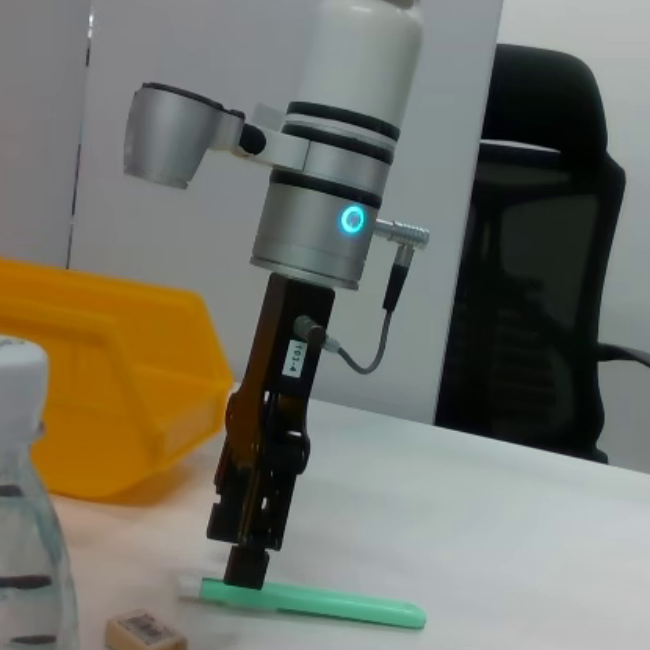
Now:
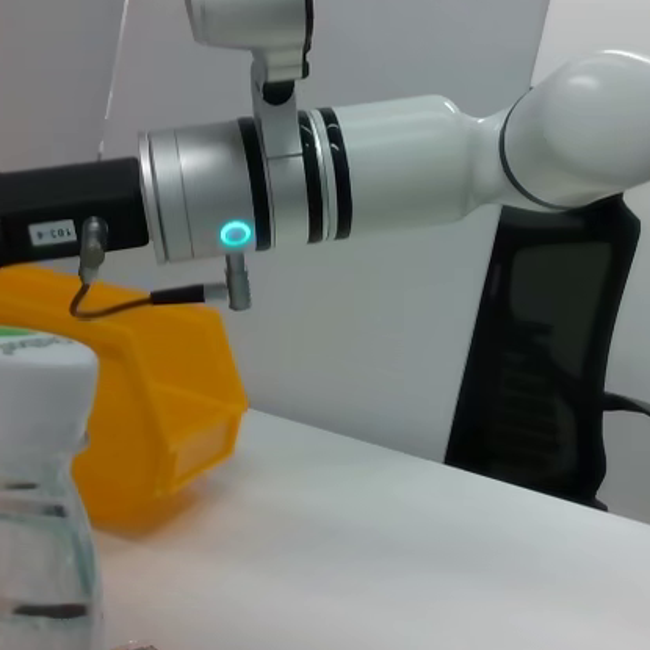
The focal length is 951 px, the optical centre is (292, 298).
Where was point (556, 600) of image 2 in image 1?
[538, 547]
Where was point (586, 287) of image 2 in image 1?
[575, 240]
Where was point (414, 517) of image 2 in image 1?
[401, 478]
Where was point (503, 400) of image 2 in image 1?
[499, 357]
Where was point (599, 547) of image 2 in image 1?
[582, 494]
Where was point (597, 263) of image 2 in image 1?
[584, 216]
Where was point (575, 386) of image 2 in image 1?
[568, 338]
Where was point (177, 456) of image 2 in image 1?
[165, 435]
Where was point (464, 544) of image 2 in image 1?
[450, 500]
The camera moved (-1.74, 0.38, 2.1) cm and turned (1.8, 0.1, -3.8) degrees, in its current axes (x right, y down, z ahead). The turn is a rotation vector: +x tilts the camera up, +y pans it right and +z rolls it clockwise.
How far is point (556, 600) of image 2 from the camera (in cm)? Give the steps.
Match in image 1: (538, 547)
Lens distortion: small
Corrected for the turn = (538, 547) rotated by (-1.8, -0.1, 3.8) degrees = (520, 595)
Shift in x = 520 − 556 = -36 px
Pixels from centre = 520 − 292 = 228 px
Depth = (focal length × move right − pixels from centre × move ahead) ÷ shift = (951 × (-1.74) − 228 × 2.1) ÷ (-36) = (-1654.74 − 478.8) ÷ (-36) = -2133.54 ÷ (-36) = 59.3 cm
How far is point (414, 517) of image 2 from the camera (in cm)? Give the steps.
Match in image 1: (401, 478)
Lens distortion: small
Corrected for the turn = (401, 478) rotated by (-1.8, -0.1, 3.8) degrees = (387, 516)
Shift in x = 387 − 414 = -27 px
Pixels from centre = 387 − 292 = 95 px
Depth = (focal length × move right − pixels from centre × move ahead) ÷ shift = (951 × (-1.74) − 95 × 2.1) ÷ (-27) = (-1654.74 − 199.5) ÷ (-27) = -1854.24 ÷ (-27) = 68.7 cm
